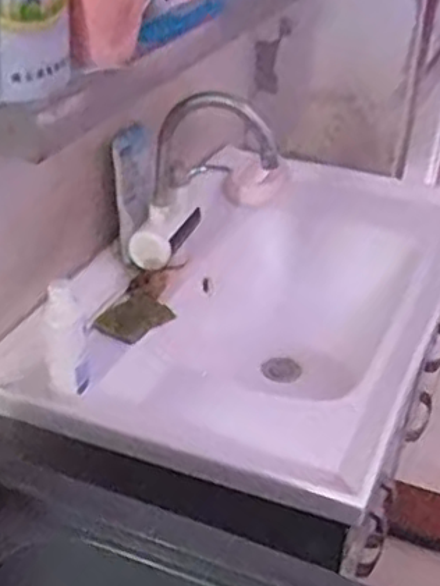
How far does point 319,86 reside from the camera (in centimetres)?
139.9

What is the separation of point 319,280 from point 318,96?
0.340 meters

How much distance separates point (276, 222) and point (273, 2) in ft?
1.036

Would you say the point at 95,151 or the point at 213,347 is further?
the point at 213,347

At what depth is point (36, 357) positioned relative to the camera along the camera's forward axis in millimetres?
861

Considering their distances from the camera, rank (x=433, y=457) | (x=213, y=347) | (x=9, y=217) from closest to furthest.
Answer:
1. (x=9, y=217)
2. (x=213, y=347)
3. (x=433, y=457)

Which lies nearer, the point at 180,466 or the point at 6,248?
the point at 180,466

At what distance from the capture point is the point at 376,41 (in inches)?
52.00

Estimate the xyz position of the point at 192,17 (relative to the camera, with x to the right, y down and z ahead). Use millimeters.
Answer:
(-36, -346, 1077)

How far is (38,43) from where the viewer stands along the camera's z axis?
747 millimetres

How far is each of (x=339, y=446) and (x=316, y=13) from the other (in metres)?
0.743

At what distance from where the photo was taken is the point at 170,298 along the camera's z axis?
3.800ft

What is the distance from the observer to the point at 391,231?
1.255 m

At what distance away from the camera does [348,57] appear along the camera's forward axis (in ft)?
4.434

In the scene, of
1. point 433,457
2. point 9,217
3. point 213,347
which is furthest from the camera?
point 433,457

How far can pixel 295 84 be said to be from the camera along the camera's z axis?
140.6 cm

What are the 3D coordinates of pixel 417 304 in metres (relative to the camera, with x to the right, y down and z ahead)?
(0.299, 0.020, 1.235)

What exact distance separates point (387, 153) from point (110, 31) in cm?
75.5

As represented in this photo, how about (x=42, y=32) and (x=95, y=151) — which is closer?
(x=42, y=32)

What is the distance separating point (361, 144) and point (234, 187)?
0.255 m

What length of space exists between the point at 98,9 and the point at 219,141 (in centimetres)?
65.4

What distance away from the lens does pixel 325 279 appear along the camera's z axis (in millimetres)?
1261

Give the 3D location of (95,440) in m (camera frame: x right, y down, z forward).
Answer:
(-0.132, 0.157, 0.832)
